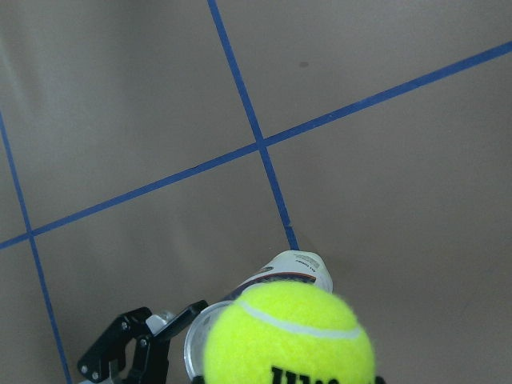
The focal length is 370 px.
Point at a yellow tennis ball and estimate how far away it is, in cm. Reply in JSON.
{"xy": [289, 332], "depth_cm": 11.4}
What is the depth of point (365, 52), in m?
0.406
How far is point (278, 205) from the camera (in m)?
0.443
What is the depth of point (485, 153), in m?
0.370
